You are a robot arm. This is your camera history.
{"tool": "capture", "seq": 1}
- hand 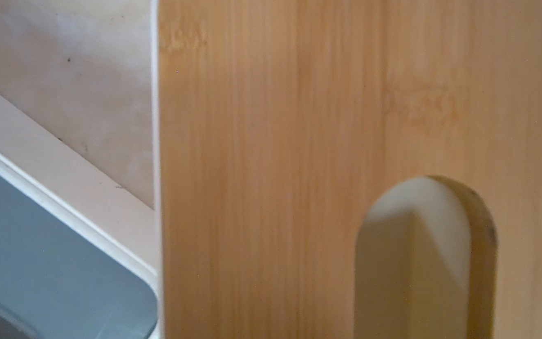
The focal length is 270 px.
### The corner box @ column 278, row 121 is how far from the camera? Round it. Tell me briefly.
Maybe 7 cm.

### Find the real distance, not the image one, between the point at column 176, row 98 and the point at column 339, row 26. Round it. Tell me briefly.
That's roughly 4 cm.

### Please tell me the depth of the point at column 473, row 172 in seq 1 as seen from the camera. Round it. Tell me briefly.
Estimated at 8 cm.

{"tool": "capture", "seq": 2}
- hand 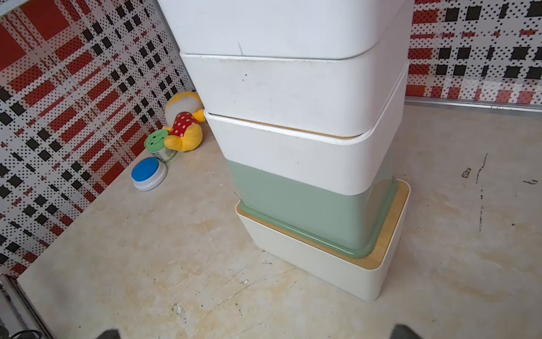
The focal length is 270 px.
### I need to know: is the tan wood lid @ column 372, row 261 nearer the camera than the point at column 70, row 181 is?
yes

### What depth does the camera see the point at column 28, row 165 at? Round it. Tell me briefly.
About 59 cm from the camera.

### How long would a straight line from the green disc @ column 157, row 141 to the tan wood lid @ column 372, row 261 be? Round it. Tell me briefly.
57 cm

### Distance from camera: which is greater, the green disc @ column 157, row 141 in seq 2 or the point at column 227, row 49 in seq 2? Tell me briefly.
The green disc @ column 157, row 141 in seq 2.

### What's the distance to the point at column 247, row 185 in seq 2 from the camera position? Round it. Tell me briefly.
That's 35 cm.

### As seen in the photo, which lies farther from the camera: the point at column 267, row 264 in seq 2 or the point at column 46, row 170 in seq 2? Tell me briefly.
The point at column 46, row 170 in seq 2, I'd say.

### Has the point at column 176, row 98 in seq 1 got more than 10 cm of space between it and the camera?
no

